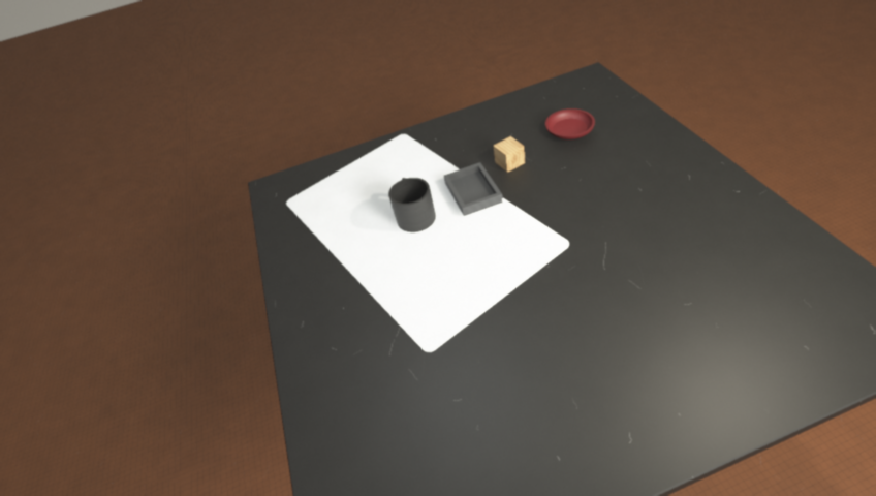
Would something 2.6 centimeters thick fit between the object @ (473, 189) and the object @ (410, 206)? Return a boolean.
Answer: true
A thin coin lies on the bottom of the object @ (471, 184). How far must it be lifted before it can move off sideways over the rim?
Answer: 1.5 centimeters
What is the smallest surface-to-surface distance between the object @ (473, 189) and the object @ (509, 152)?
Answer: 4.0 centimeters
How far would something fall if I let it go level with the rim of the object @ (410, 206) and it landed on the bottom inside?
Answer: 6.8 centimeters
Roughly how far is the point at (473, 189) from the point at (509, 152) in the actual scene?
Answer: 10.8 centimeters
